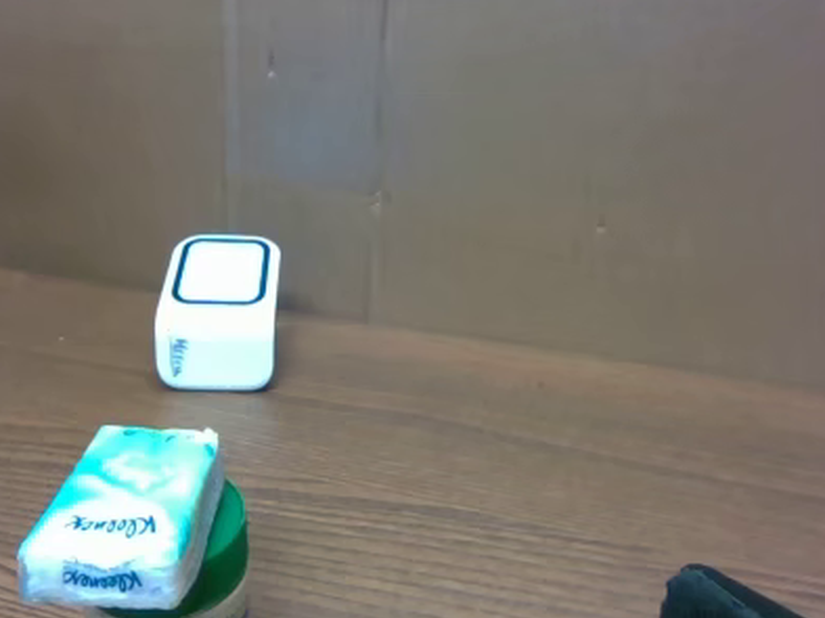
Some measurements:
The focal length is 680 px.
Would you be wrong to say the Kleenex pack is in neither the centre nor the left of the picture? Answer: Yes.
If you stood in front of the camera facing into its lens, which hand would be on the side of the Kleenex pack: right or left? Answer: Right.
